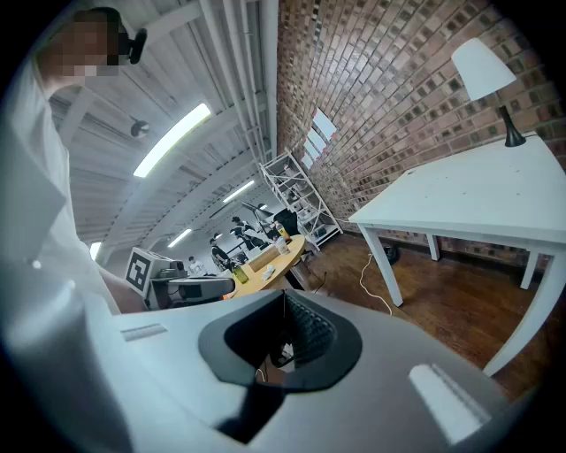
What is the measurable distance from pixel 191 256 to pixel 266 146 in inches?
177.86

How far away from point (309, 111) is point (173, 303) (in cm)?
175.8

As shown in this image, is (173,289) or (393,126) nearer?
(173,289)

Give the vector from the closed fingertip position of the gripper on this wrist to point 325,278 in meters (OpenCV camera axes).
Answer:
(0.531, 0.634, 1.506)

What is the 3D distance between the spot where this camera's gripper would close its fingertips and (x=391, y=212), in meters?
0.53

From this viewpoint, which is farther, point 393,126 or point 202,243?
point 202,243

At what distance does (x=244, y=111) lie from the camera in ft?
5.64

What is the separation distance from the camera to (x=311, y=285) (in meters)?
1.64

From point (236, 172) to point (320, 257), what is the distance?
123.48 inches

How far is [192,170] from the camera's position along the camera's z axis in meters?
2.71

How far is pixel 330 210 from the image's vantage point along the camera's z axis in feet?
8.24

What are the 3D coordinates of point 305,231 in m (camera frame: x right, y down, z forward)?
(0.425, 0.127, 2.643)

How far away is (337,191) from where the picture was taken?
1.83 m

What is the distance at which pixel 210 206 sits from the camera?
4380 millimetres

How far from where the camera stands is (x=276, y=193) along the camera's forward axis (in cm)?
315.8

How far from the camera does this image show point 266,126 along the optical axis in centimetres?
263.5

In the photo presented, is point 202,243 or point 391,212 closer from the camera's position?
point 391,212

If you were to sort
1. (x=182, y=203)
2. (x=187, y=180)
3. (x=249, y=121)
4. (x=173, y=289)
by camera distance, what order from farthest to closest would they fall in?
(x=182, y=203) > (x=187, y=180) > (x=249, y=121) > (x=173, y=289)

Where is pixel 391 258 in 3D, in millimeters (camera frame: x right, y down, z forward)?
(1032, 326, 1065)

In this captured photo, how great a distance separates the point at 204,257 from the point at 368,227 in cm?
512.3

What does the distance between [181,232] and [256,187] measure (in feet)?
10.78

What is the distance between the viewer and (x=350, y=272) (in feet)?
4.58

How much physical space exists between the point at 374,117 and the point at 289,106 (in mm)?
1229

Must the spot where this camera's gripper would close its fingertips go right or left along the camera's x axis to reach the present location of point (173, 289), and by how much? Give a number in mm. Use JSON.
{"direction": "left", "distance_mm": 164}

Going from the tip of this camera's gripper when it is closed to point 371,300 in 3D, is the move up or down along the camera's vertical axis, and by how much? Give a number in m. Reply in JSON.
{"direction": "down", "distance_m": 0.572}

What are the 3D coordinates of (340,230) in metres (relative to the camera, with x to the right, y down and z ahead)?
(1.112, 0.109, 2.546)

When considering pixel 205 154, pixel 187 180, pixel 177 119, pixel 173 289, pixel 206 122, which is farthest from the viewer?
pixel 187 180
